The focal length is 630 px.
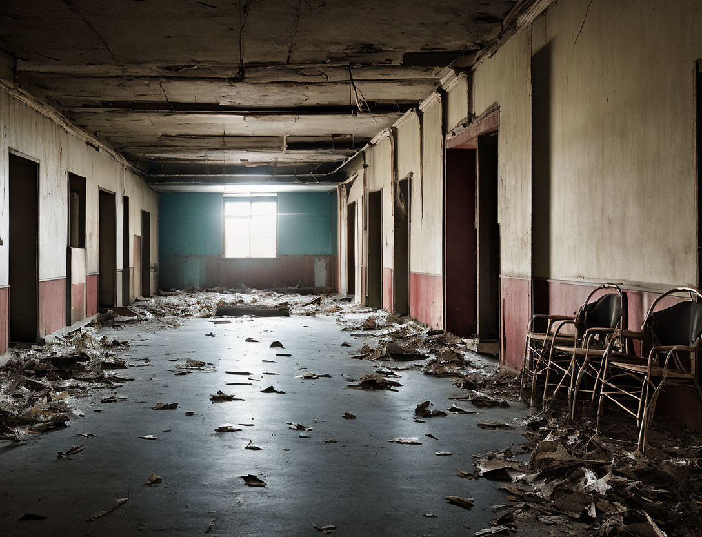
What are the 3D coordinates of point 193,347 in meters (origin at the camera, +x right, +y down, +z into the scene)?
(-1.97, 0.99, 7.92)

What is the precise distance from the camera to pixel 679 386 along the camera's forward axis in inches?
125

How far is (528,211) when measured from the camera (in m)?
5.76

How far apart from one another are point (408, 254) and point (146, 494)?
8073 mm

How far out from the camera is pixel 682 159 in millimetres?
3623

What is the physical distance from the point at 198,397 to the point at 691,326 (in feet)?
11.5

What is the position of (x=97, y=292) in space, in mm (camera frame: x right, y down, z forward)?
(-4668, 433, 11664)

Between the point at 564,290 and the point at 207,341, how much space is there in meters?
5.03

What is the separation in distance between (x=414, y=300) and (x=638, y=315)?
5.99 metres

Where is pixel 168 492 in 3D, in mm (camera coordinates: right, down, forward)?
(-849, 1041, 2955)

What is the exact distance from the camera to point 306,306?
1425 centimetres

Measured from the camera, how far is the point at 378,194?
12.8m

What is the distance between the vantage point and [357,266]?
15109 mm

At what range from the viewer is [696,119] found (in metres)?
3.50

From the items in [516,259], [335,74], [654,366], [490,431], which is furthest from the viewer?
[335,74]

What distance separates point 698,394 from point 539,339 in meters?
1.66

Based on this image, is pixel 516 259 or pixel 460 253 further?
pixel 460 253

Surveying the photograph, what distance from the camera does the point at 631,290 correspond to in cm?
417

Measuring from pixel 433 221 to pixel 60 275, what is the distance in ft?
17.9

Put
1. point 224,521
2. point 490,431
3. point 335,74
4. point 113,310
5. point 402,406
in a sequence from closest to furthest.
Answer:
1. point 224,521
2. point 490,431
3. point 402,406
4. point 335,74
5. point 113,310

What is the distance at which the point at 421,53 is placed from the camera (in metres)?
7.08

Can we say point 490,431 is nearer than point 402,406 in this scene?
Yes

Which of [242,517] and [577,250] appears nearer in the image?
[242,517]
